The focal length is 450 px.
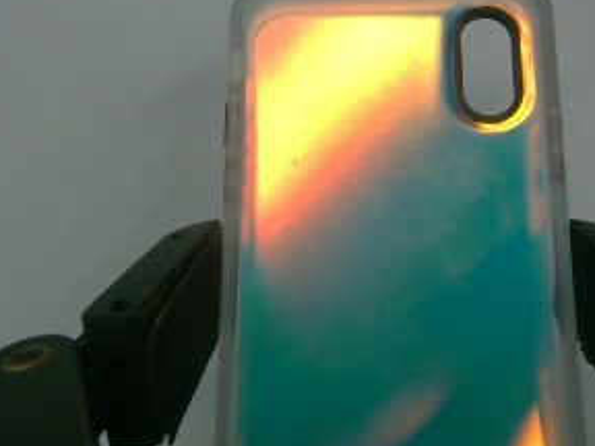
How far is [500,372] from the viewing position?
8.0 cm

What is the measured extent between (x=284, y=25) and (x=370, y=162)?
0.03m

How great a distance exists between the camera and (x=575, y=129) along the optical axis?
138mm

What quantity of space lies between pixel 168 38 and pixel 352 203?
11.9 cm

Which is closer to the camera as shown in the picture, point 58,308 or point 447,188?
point 447,188

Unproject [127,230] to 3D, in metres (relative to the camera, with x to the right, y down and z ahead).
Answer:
(-0.052, 0.002, 0.145)

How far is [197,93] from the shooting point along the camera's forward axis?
0.521 feet

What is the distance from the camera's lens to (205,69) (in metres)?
0.16

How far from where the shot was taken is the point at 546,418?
0.256ft

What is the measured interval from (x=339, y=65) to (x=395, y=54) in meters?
0.01

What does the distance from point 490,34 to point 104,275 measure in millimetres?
153

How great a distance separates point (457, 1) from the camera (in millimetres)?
86

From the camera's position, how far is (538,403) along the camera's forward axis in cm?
7.8

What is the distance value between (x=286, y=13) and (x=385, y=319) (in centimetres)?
6.4

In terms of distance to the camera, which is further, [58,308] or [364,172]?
[58,308]

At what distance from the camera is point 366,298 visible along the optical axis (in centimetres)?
8.4

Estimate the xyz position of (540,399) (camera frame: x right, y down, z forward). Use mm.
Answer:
(45, 33, 78)

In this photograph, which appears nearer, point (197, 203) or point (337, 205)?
point (337, 205)

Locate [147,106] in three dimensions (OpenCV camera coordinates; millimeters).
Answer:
(-50, -40, 159)

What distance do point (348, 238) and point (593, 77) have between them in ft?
0.40

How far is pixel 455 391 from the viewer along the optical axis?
0.08 metres
